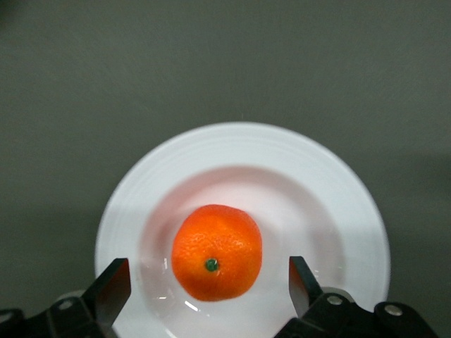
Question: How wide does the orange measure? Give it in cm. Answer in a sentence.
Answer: That'd be about 6.2 centimetres.

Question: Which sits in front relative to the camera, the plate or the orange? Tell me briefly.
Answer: the orange

